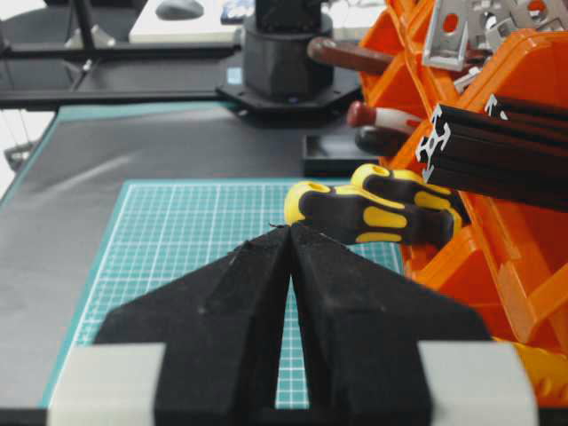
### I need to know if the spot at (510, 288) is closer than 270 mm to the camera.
yep

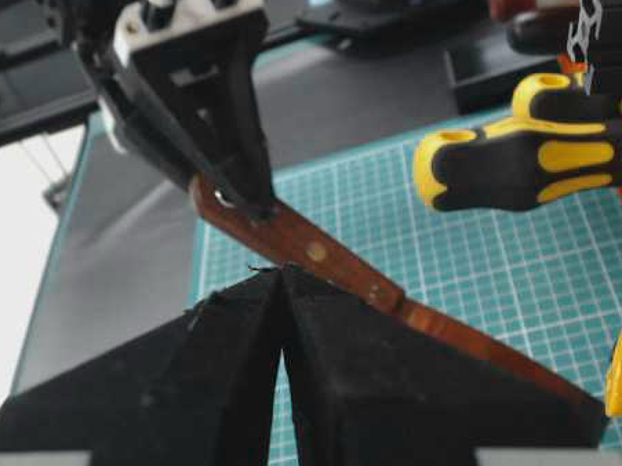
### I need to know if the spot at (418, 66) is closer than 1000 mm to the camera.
yep

